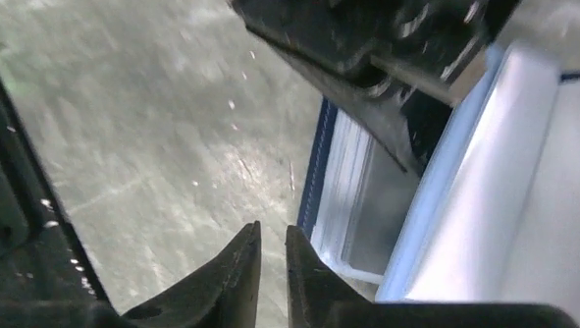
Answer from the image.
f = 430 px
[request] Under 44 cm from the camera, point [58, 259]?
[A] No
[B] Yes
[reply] B
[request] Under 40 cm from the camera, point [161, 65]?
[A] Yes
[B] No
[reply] A
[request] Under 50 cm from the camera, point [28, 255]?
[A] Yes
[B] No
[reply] A
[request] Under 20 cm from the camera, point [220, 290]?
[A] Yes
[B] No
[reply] A
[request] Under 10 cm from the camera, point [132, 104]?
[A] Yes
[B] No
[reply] B
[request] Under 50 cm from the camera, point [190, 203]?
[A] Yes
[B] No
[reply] A
